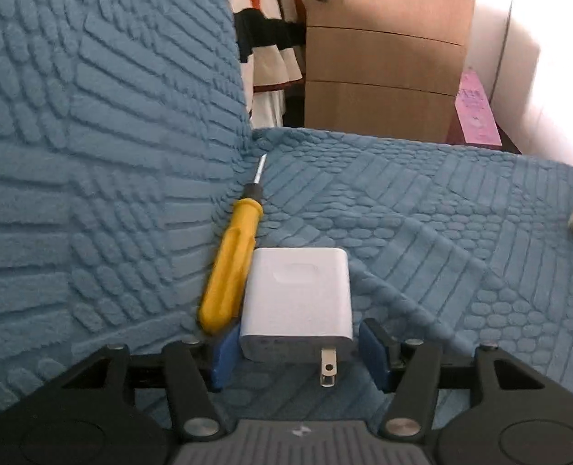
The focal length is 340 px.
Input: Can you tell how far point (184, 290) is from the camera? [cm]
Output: Roughly 15.8 cm.
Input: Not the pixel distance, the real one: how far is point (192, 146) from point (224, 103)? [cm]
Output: About 6.5 cm, straight-line.
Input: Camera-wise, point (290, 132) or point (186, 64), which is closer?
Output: Point (186, 64) is in front.
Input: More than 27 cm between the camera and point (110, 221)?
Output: no
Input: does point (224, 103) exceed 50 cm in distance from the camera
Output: no
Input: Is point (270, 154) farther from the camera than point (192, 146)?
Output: yes
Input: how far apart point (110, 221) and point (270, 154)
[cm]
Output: Close to 19.3 cm.
